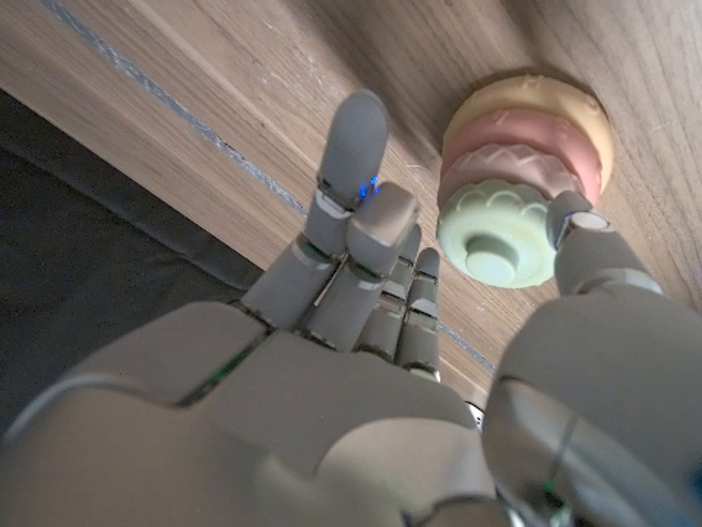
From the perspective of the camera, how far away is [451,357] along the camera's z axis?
523 millimetres

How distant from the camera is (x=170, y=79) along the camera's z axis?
0.293 metres

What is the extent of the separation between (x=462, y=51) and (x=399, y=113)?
5.3 cm

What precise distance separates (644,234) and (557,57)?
0.121m

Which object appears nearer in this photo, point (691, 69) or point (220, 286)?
point (691, 69)

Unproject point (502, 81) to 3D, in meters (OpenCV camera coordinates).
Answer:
(0.074, -0.081, 0.151)

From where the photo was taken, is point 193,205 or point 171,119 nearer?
point 171,119

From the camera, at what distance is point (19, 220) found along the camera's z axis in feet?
1.485

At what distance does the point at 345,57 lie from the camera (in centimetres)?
19.4

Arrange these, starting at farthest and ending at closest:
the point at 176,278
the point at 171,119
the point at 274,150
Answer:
the point at 176,278
the point at 171,119
the point at 274,150

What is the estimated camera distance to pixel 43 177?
1.550 ft

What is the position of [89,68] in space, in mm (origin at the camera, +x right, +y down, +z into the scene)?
(-228, -160, 338)

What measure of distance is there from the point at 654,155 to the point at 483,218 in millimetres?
100

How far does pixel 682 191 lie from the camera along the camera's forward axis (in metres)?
0.150

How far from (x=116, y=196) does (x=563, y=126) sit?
553mm

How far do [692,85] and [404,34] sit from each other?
0.130 metres

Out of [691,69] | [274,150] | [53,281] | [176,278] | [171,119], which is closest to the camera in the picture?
[691,69]

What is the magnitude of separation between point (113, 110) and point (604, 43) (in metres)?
0.433

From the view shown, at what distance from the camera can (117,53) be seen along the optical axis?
299 mm

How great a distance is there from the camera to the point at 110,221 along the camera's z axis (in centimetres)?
49.6

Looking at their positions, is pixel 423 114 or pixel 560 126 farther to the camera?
pixel 423 114

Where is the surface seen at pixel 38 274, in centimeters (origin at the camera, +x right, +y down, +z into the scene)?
(-36.2, 1.4, 44.8)

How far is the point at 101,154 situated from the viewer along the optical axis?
49.4 cm
